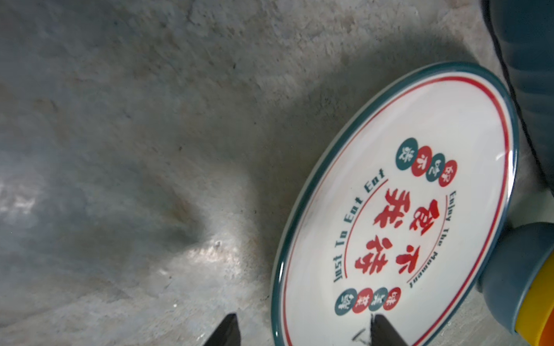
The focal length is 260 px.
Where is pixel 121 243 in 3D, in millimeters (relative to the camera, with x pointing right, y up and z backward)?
(-57, -25, -103)

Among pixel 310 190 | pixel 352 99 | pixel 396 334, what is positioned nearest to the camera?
pixel 396 334

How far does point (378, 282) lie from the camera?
0.564 ft

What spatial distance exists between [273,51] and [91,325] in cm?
12.2

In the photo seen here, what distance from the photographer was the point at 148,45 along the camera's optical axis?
0.291ft

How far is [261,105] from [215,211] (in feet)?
0.152

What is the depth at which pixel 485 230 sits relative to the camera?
0.192 m

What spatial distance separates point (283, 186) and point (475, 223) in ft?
0.566

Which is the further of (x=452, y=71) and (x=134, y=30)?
(x=452, y=71)

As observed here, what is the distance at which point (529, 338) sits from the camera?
21.3cm

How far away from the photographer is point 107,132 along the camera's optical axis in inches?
3.60

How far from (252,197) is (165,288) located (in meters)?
0.051

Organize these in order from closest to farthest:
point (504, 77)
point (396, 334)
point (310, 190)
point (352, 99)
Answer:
point (396, 334) → point (310, 190) → point (352, 99) → point (504, 77)

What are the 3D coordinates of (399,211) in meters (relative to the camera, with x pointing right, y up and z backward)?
(0.079, -0.024, -0.159)

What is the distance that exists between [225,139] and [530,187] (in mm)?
328

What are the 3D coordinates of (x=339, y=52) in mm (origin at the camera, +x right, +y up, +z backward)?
(29, 51, -116)

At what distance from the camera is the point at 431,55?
0.138m

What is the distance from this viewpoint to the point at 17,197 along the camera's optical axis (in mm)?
88

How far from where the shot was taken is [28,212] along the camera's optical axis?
0.090 metres

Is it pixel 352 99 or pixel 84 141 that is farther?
pixel 352 99

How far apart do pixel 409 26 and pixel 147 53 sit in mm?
119

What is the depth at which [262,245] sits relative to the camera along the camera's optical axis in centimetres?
13.0

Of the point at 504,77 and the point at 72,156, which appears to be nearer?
the point at 72,156
